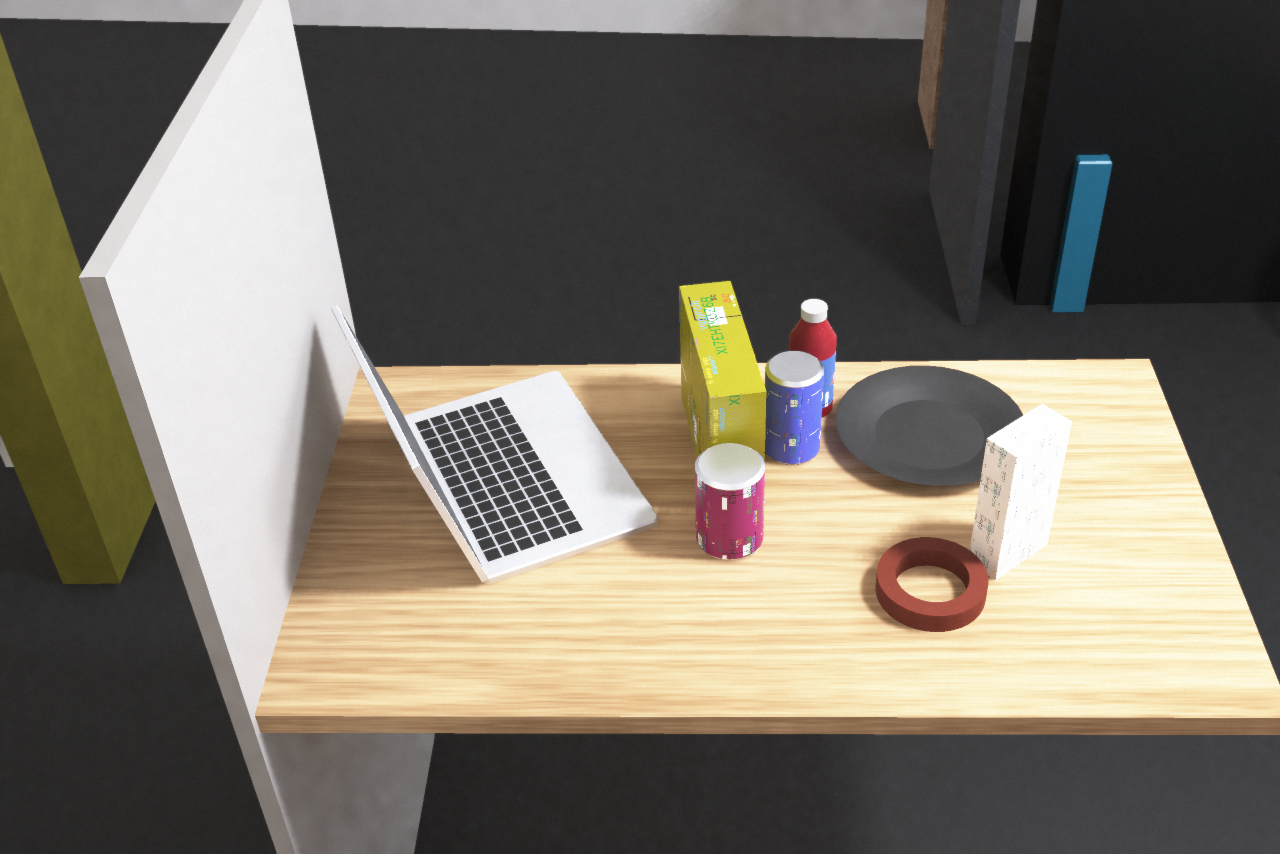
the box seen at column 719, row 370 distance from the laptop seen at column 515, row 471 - 0.28 m
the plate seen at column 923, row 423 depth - 1.71 m
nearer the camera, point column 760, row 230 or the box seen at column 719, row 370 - the box seen at column 719, row 370
